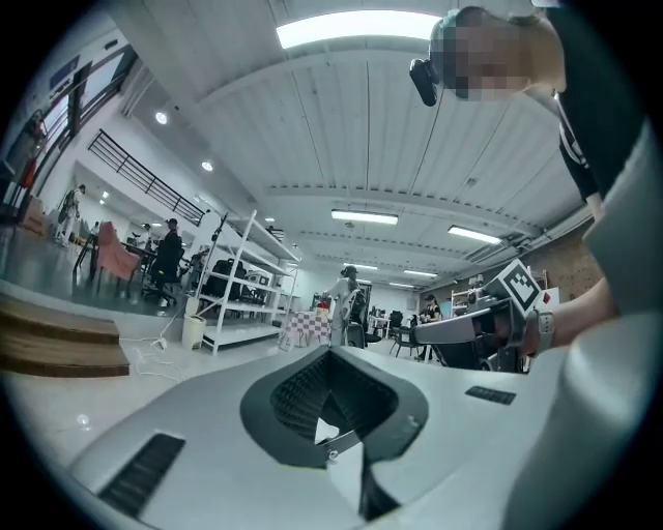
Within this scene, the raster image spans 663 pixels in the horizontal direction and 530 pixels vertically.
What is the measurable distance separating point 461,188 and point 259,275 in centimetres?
365.8

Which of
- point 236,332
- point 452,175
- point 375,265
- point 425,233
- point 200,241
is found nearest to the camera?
point 452,175

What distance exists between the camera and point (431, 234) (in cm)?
345.1

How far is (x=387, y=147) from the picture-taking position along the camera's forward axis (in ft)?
5.614

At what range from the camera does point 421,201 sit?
7.757 ft

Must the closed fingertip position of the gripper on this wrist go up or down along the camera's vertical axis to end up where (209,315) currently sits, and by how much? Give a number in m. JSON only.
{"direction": "down", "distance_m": 0.867}

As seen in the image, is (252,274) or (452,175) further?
(252,274)

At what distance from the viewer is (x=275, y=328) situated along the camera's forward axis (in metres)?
3.251

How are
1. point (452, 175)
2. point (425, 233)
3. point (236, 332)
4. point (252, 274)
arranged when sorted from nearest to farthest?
point (452, 175) → point (236, 332) → point (252, 274) → point (425, 233)

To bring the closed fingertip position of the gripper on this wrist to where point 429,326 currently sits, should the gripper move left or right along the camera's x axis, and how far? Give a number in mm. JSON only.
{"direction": "right", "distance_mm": 111}

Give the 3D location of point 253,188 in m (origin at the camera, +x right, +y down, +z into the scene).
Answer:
(-1.521, -1.413, 2.639)

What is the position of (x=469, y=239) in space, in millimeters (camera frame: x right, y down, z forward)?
(3410, -581, 3168)

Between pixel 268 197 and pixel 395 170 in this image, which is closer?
pixel 395 170

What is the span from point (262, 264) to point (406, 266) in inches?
172.20

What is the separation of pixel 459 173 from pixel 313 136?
2.122 meters

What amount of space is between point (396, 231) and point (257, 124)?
11.539 feet

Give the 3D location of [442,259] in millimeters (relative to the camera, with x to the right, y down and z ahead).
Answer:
(3390, -110, 4276)

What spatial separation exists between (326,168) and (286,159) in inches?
26.05

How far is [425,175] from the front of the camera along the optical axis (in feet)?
6.459

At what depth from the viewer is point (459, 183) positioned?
188.3 centimetres

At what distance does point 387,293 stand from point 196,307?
16.968 feet

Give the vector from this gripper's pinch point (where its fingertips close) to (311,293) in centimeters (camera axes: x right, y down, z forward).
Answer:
(-68.8, 90.3, 468.7)

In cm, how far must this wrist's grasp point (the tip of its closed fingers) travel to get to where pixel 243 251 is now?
226.1

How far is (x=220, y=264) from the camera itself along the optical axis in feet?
10.316

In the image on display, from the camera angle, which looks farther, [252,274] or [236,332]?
[252,274]

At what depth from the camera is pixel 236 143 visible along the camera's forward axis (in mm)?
1867

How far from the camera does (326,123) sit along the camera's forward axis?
60.51 inches
